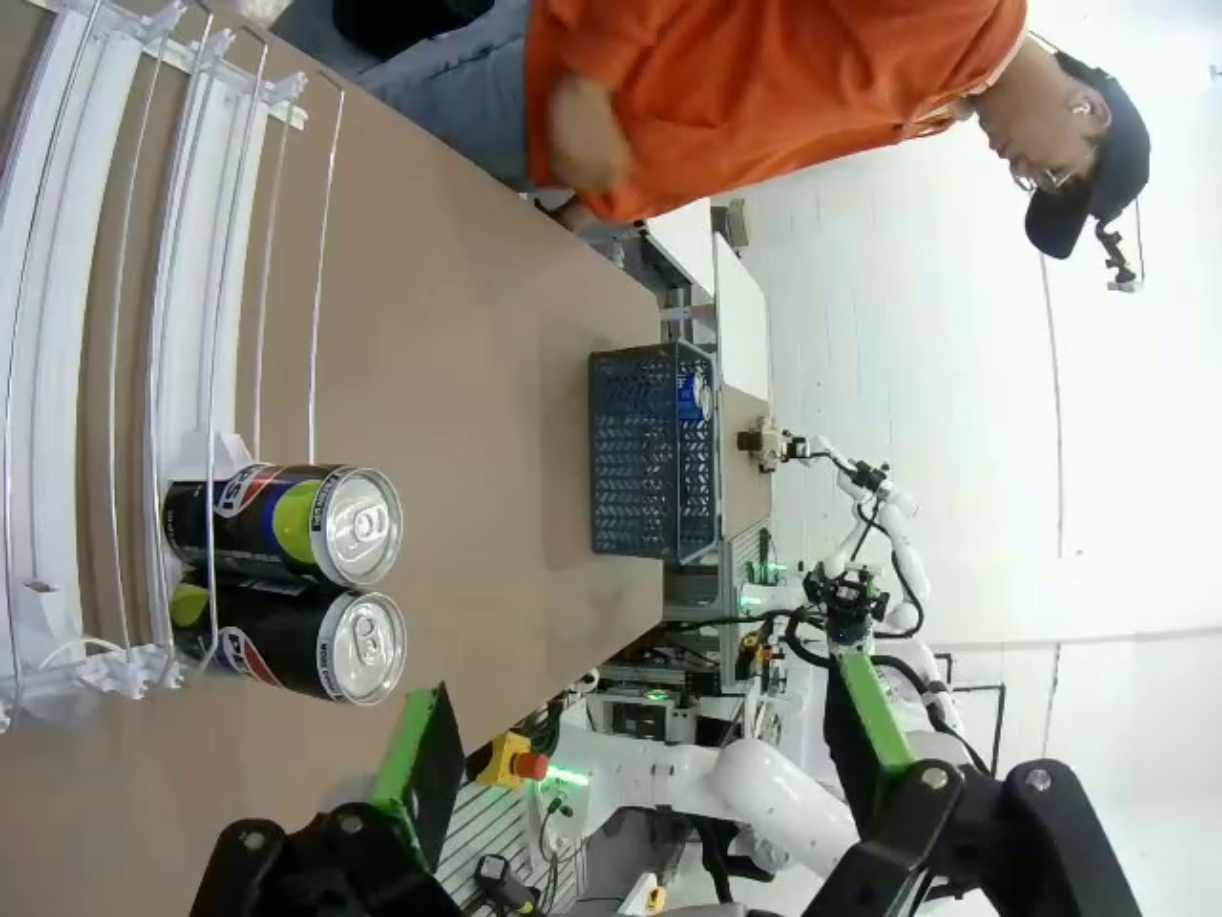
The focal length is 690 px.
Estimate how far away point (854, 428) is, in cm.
404.9
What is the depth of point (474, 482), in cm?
66.6
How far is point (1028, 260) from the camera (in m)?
3.56
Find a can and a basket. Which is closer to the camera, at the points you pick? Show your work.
Can: at (287, 520), depth ~ 28.8 cm
Basket: at (652, 444), depth ~ 89.9 cm
Compare the depths: 28.8 < 89.9
Closer to the camera: can
